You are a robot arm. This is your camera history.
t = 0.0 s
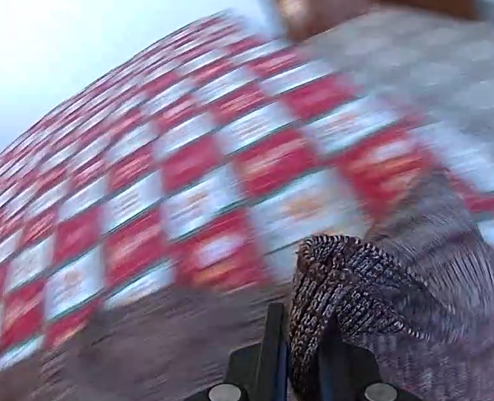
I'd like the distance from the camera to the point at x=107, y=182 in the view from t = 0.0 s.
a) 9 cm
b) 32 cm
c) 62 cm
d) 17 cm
c) 62 cm
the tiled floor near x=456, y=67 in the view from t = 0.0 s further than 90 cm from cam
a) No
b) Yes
b) Yes
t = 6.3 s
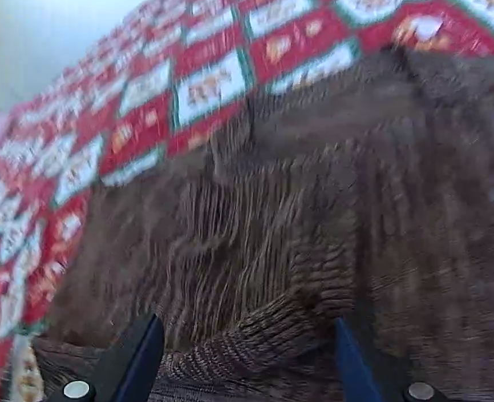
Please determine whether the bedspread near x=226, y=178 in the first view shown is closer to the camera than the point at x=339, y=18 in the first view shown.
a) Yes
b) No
a) Yes
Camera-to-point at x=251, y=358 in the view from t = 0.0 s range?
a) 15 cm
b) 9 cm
b) 9 cm
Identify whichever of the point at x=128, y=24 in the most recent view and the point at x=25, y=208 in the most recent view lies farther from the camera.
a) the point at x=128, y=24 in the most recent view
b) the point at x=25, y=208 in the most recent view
a) the point at x=128, y=24 in the most recent view
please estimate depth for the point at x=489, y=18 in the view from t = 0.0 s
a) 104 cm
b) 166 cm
b) 166 cm
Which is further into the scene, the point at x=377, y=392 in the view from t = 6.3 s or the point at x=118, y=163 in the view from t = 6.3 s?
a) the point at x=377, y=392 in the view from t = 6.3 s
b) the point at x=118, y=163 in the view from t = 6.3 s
b) the point at x=118, y=163 in the view from t = 6.3 s
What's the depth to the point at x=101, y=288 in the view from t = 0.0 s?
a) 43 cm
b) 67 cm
a) 43 cm
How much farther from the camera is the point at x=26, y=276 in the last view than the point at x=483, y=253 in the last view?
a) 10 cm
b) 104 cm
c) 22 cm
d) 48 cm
c) 22 cm
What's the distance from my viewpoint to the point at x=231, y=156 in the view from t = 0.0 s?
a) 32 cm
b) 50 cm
b) 50 cm
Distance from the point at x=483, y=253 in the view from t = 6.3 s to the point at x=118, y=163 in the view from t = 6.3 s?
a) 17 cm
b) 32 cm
b) 32 cm
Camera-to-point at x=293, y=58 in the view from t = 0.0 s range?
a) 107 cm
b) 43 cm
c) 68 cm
c) 68 cm
